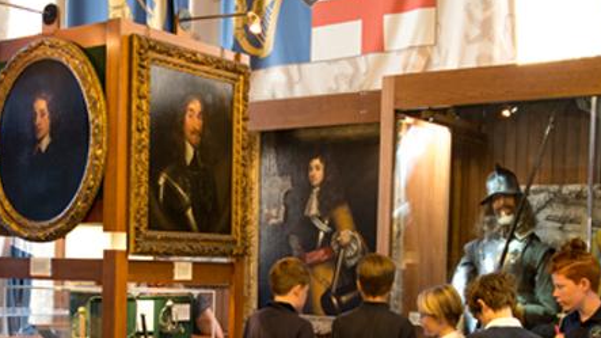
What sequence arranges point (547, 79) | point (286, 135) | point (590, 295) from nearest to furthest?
point (590, 295) → point (547, 79) → point (286, 135)

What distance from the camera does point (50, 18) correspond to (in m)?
5.16

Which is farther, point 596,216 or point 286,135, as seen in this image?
point 286,135

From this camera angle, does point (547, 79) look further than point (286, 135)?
No

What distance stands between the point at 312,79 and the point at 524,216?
218 centimetres

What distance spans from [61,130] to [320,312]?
2.81 m

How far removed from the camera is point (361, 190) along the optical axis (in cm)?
698

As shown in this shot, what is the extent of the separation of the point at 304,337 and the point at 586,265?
1.34 metres

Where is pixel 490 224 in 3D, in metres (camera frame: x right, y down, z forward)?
(1.06, 0.32, 6.10)

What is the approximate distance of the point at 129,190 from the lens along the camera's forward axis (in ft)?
16.1

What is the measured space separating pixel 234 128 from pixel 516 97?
5.22 ft

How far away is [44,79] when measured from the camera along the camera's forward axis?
5104 mm

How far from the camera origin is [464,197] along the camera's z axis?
621cm

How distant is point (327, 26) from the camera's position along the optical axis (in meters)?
7.58

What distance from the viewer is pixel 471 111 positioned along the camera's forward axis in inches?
245

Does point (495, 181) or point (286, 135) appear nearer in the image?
point (495, 181)

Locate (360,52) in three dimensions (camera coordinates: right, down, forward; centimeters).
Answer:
(40, -80, 743)

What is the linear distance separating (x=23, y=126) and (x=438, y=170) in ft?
8.11

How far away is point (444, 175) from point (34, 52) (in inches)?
99.2

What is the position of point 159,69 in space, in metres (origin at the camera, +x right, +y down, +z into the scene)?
(-0.68, -0.48, 5.09)

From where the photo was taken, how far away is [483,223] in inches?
241

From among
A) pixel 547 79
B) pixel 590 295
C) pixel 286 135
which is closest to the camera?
pixel 590 295

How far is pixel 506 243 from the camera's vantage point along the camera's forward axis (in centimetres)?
604
